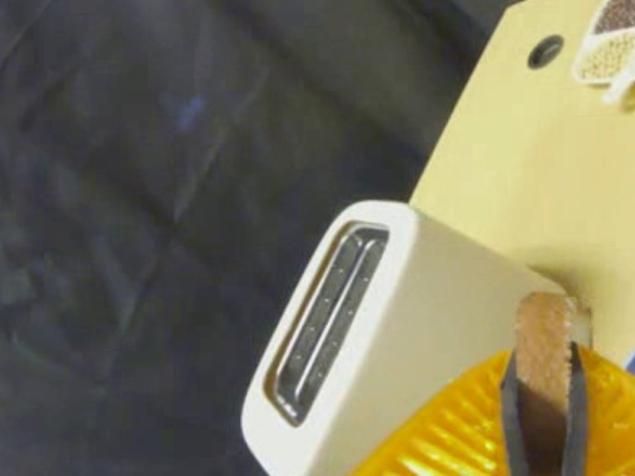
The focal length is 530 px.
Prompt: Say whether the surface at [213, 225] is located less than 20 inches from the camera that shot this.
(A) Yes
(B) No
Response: B

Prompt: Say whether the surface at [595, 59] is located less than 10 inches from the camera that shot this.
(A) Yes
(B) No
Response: B

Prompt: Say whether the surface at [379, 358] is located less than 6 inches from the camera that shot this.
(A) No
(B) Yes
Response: A

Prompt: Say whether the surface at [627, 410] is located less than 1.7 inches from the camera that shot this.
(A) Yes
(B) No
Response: B

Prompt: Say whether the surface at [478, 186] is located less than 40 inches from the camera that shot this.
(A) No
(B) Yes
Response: B

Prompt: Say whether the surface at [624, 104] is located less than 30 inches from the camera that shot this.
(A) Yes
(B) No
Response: A

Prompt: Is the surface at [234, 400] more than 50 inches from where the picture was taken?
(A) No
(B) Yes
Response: A

